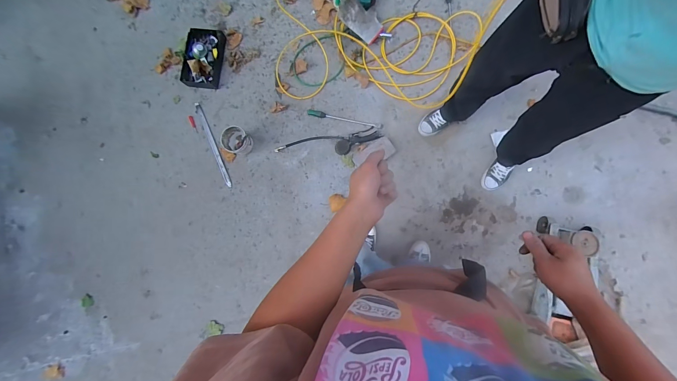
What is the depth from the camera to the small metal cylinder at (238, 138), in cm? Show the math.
Edge pixels: (220, 140), (252, 140)
Real span parallel to the image plane ≈ 15.2 cm
Span in pixels = 252 - 220 = 32 px
Focal length ≈ 290 px
Depth = focal length * real span / span in pixels = 290 * 15.2 / 32 = 137.8 cm
